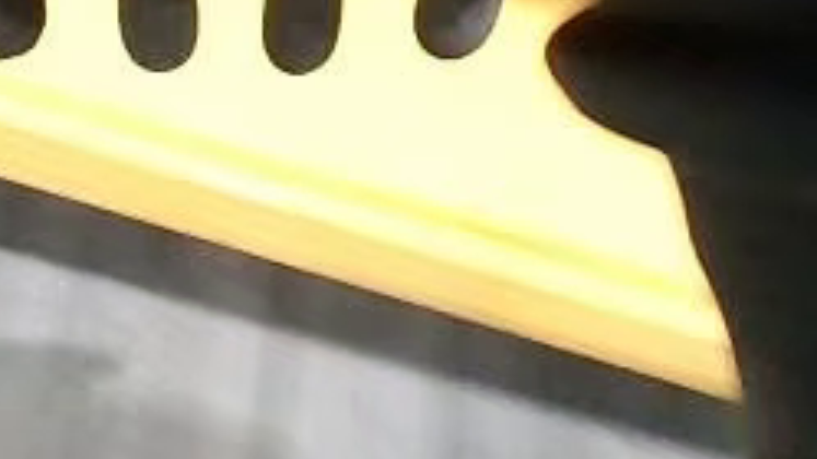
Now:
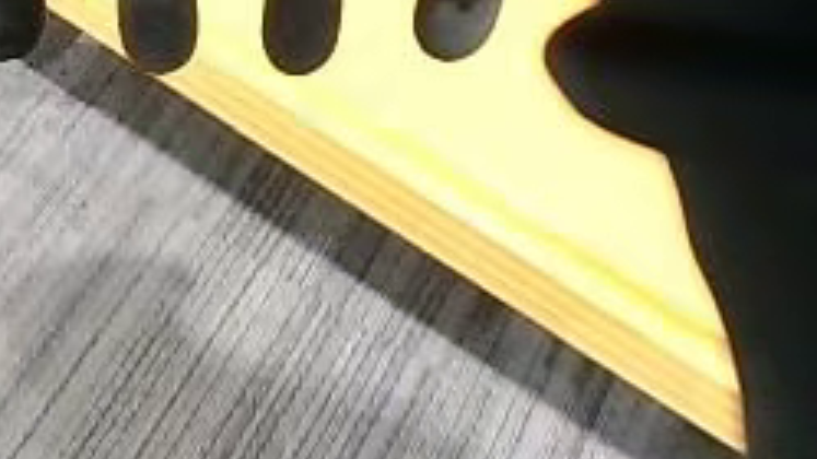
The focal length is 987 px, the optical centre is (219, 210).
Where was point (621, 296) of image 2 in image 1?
[289, 194]
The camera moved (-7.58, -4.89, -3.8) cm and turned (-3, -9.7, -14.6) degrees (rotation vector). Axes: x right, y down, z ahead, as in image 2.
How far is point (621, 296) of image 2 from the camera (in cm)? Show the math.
Same point in image 1: (289, 194)
Lens distortion: small
Corrected for the turn = (289, 194) rotated by (3, 9.7, 14.6) degrees = (468, 182)
Disparity in x = 468 − 621 = -153 px
Pixels from centre = 468 − 219 = 249 px
Depth = (focal length × move right − pixels from centre × move ahead) ÷ disparity = (987 × (-7.58) − 249 × (-3.8)) ÷ (-153) = (-7481.46 − (-946.2)) ÷ (-153) = -6535.26 ÷ (-153) = 42.7 cm
